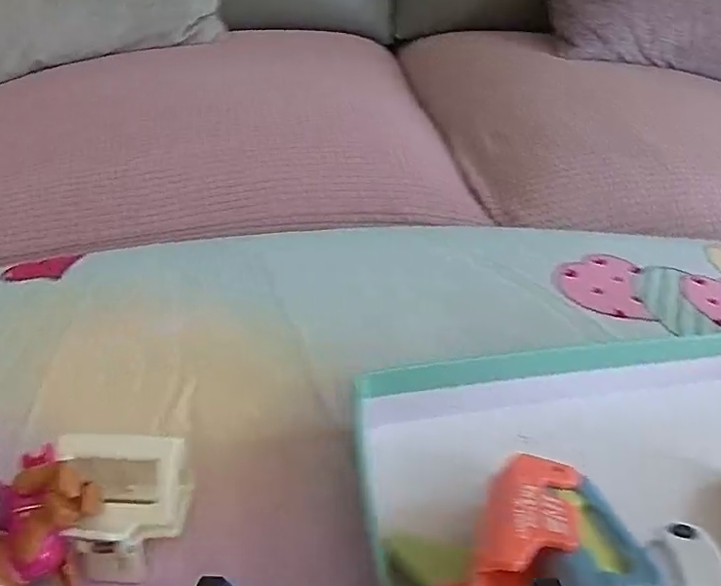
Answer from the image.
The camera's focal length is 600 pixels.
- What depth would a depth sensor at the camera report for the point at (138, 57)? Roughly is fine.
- 26 inches from the camera.
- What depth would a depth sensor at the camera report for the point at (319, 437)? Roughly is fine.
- 9 inches from the camera.
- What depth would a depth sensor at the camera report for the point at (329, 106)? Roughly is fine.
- 21 inches from the camera.
